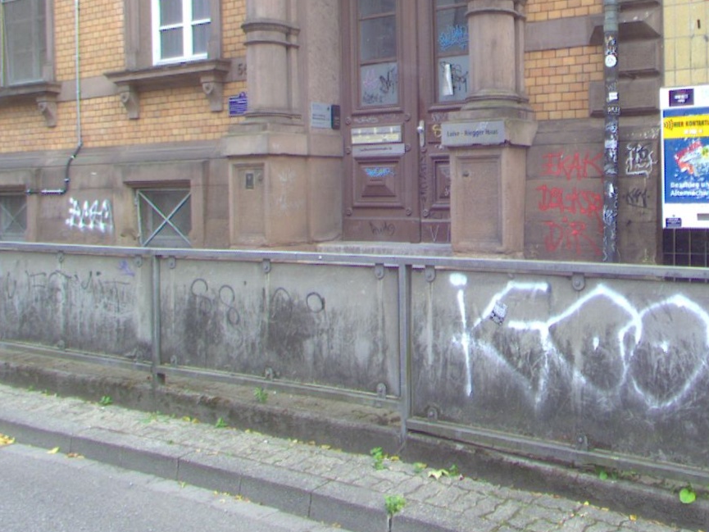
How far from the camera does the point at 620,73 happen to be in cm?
615

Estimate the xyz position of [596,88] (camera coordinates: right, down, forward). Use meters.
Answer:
(2.00, -1.42, 6.39)

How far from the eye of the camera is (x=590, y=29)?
21.2 feet

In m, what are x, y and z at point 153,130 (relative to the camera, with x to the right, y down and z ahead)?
(-2.34, -1.56, 9.96)

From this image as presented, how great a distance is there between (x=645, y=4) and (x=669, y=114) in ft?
3.46

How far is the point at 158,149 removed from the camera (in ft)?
32.1

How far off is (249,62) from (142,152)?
1900 millimetres

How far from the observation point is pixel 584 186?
6413mm

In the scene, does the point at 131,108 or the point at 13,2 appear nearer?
the point at 131,108

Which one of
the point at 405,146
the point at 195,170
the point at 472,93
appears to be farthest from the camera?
the point at 195,170

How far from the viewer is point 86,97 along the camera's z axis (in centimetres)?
1070

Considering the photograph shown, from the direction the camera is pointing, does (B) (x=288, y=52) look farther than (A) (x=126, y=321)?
Yes

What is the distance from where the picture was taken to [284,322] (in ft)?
16.1

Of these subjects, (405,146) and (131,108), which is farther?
(131,108)

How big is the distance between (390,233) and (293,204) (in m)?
1.03

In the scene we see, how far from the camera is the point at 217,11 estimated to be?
914cm

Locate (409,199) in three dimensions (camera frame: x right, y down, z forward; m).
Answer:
(0.58, -0.66, 8.38)

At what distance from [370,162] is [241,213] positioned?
142cm

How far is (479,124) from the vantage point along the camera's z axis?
6540 mm

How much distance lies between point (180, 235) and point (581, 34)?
208 inches

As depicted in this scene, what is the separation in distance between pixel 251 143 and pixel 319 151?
730mm

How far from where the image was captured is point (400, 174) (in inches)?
331

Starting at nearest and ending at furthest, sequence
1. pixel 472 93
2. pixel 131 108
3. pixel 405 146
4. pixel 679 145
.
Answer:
pixel 679 145 < pixel 472 93 < pixel 405 146 < pixel 131 108
